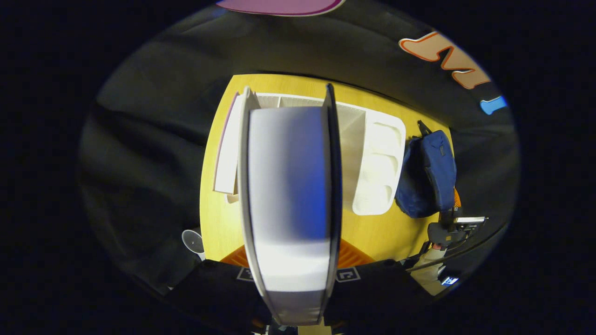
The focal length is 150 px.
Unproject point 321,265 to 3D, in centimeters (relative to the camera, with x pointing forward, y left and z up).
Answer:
(6.5, -1.2, -5.8)

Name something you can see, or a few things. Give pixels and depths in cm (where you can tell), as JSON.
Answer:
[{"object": "blue schoolbag", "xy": [430, 172]}, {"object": "yellow table", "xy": [372, 232], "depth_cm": 44.5}, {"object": "white bookshelf", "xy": [377, 163], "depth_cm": 28.4}, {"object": "thick book", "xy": [288, 186], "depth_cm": 6.6}]

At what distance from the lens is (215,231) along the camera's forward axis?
388mm

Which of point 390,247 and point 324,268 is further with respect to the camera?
point 390,247

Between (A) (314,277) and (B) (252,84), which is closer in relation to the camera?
(A) (314,277)

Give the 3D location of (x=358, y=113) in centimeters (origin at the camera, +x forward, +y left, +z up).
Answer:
(26.7, -12.1, 13.4)

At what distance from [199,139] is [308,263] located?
711 mm

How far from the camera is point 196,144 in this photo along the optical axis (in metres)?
0.564

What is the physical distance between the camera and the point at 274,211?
66 millimetres

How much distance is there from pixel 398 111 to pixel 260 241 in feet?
2.118

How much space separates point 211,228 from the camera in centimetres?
38.7

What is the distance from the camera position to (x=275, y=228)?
6.5 centimetres

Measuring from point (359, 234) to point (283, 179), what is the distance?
0.494 m

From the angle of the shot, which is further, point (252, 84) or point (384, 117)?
point (252, 84)

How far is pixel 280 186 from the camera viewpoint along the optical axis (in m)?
0.066

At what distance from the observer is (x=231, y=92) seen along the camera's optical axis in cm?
37.9

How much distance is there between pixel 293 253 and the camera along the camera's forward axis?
6.5 centimetres

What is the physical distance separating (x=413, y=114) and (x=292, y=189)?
0.697 m
